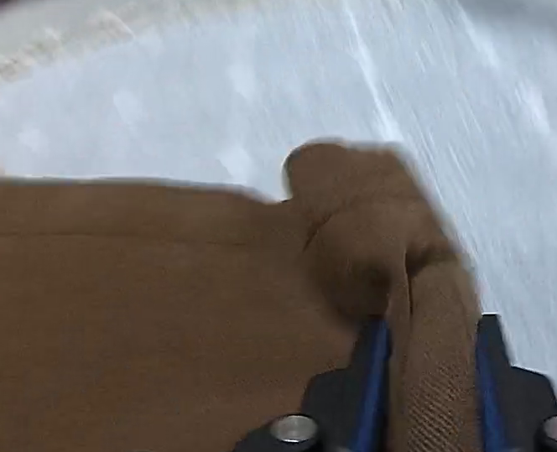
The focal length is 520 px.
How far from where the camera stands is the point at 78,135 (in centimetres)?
30.3

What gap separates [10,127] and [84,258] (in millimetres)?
215

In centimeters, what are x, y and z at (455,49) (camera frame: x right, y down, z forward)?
(9.7, -10.0, 26.9)

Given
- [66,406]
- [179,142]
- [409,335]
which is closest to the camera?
[409,335]

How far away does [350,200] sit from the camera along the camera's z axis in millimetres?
153

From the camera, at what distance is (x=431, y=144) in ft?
0.733

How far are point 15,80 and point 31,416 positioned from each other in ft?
1.131

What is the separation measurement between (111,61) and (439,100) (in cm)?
25.2

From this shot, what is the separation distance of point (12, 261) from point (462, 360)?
172 millimetres

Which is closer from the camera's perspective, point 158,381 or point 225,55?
point 158,381

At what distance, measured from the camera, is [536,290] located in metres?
0.156

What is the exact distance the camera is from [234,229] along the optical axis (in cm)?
17.5

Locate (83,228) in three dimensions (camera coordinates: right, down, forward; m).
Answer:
(-0.076, 0.002, 0.189)

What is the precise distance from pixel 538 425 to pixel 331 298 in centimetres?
8.1

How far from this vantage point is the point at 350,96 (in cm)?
27.0

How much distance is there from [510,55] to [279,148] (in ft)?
0.446

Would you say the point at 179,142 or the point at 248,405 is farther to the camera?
the point at 179,142

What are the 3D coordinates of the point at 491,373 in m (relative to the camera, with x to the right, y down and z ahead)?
(0.038, 0.028, 0.088)

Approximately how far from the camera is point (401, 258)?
5.12 inches

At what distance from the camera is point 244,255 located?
0.169 m

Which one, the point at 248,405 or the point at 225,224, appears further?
the point at 225,224

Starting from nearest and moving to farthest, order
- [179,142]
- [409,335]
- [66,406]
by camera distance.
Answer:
1. [409,335]
2. [66,406]
3. [179,142]

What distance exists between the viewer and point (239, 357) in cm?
14.5
